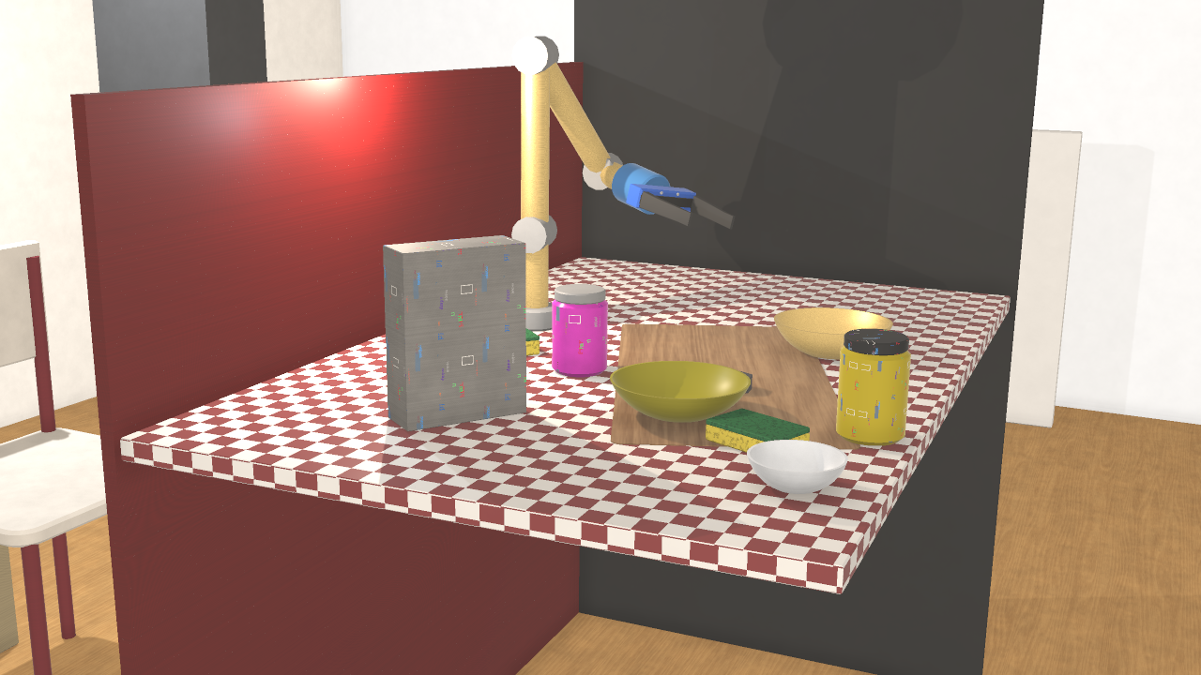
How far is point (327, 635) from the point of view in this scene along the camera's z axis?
1956 mm

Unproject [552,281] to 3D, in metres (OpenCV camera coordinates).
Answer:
(-0.091, -0.105, 2.425)

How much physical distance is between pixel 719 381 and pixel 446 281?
387 millimetres

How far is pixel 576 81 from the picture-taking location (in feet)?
8.398

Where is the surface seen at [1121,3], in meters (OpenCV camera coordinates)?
(1.660, -1.066, 4.097)

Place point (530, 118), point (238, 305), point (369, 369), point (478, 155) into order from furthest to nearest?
point (478, 155), point (530, 118), point (369, 369), point (238, 305)

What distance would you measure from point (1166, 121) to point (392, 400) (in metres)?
3.361

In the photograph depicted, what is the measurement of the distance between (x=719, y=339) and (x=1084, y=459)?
2.334m

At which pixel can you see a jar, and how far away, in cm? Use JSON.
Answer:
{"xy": [579, 330], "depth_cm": 176.3}

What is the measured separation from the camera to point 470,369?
1569 millimetres

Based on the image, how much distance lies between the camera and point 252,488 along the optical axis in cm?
174.9

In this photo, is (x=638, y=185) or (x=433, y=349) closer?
(x=433, y=349)

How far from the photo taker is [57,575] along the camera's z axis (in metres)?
2.688

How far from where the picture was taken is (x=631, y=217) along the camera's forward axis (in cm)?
261.0

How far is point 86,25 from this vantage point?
13.833 feet

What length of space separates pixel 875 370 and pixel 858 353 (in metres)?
0.028

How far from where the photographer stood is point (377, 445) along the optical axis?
149.3cm

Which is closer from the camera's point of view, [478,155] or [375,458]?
[375,458]
